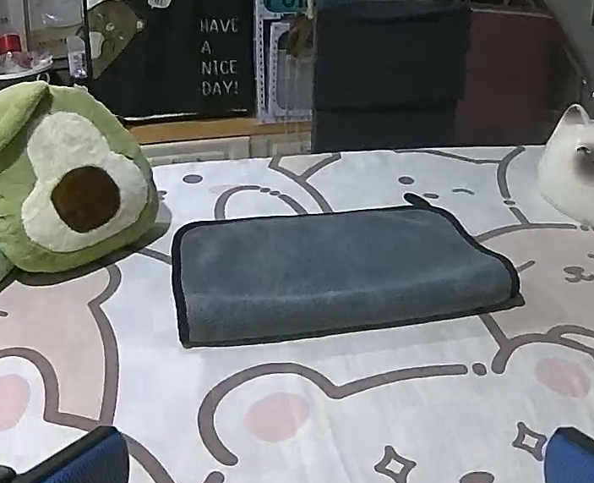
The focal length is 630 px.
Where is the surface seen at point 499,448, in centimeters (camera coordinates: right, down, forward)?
(14.1, 14.4, 40.9)

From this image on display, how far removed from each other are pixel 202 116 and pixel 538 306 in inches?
77.84

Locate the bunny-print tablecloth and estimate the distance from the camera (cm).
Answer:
[338, 413], 44.3 cm

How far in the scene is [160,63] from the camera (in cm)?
224.3

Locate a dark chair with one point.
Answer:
[389, 74]

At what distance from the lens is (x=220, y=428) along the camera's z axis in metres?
0.43

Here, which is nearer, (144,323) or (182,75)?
(144,323)

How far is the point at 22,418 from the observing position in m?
0.43

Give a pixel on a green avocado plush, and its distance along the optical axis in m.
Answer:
(55, 193), 0.562 m

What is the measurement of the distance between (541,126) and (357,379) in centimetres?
216.0

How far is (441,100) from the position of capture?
1.50 meters

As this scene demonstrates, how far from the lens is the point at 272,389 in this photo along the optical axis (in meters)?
0.46

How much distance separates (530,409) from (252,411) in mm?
209

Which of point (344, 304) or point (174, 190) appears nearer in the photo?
point (344, 304)

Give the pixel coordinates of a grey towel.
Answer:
(334, 273)

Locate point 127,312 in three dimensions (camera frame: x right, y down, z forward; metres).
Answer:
(-0.150, 0.061, 0.542)

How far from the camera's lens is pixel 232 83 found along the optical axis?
2317 mm

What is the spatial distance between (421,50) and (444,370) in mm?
1100

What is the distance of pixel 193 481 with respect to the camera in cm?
38.8

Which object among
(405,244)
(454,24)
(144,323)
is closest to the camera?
(144,323)

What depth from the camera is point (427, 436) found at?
1.384 ft
